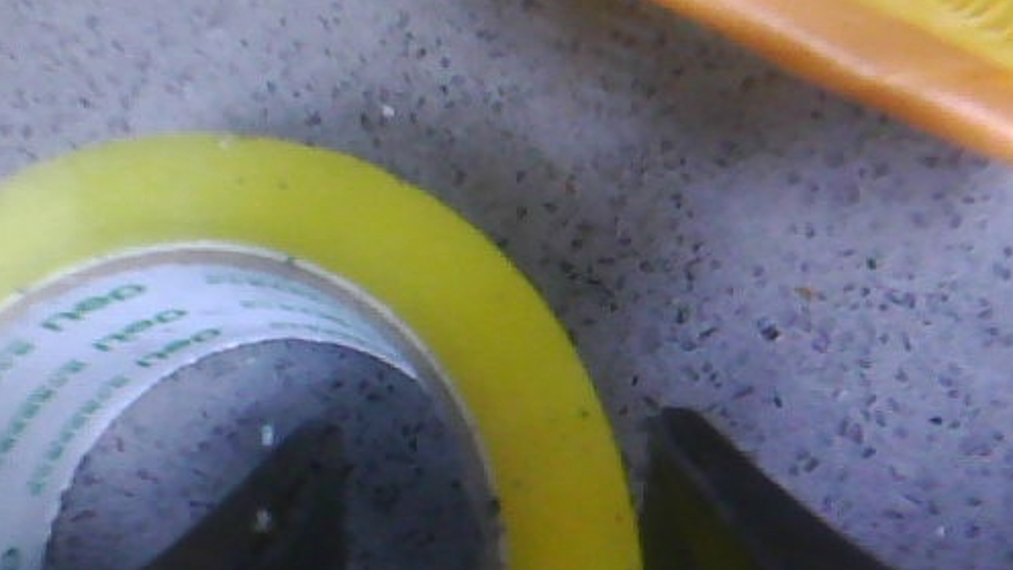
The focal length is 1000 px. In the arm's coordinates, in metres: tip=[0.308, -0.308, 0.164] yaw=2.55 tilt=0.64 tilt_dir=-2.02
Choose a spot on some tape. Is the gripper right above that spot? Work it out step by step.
Tape: at (123, 262)
Where the gripper would land: (482, 533)
Offset right in the image: about -0.043 m
Offset up in the image: about 0.030 m
Image right, in the arm's axes = (cos(yaw), sin(yaw)) = (cos(2.55), sin(2.55)) = (-0.830, 0.558)
Image up, in the arm's axes = (-sin(yaw), cos(yaw)) = (-0.558, -0.830)
Move = offset right * image right + offset up * image up = -0.043 * (-0.830, 0.558) + 0.030 * (-0.558, -0.830) = (0.019, -0.049) m
New position = tip + move = (0.308, -0.308) + (0.019, -0.049) = (0.327, -0.357) m
Length of the move = sqrt(0.019^2 + (-0.049)^2) = 0.053 m
Lined up (within 0.02 m)? 0.053 >= 0.02, so no
